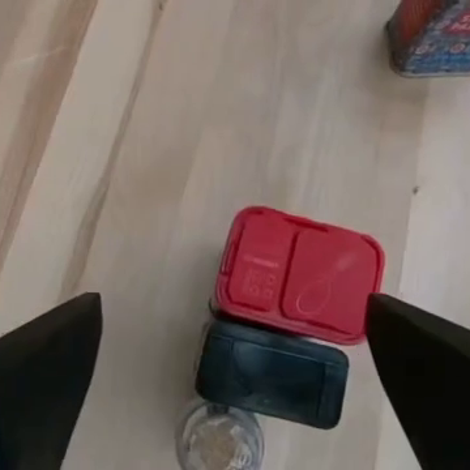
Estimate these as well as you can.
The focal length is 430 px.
Prompt: A person facing toward the camera: which side of the red block at x=303, y=277 is the small jar at x=218, y=438 on for them, right or left?
[A] right
[B] left
Response: A

Prompt: Numbering the items starting from the image's left edge, which gets number 1, the red block at x=303, y=277 or the small jar at x=218, y=438?
[A] the small jar
[B] the red block
Response: A

Prompt: Discarding the one that sits higher in the picture, which of the small jar at x=218, y=438 or the red block at x=303, y=277 is kept?
[A] the red block
[B] the small jar
Response: B

